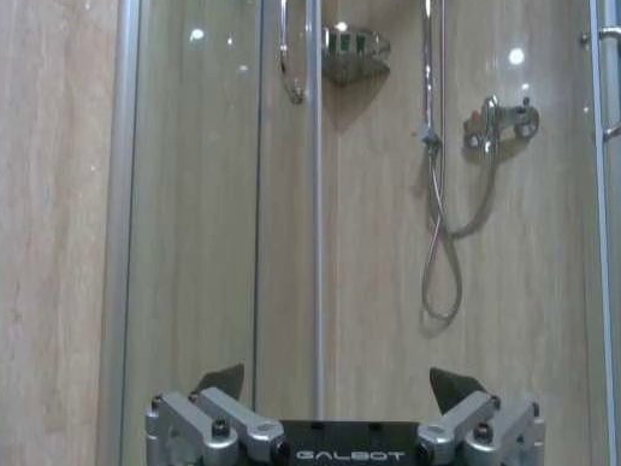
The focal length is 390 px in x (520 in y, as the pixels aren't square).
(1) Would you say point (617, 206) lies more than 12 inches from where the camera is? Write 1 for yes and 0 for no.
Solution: 1
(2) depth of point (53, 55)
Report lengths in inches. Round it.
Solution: About 29 inches.
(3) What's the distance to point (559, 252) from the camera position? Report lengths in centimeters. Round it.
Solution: About 106 centimeters.
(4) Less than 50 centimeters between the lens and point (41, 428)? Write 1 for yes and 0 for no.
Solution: 0
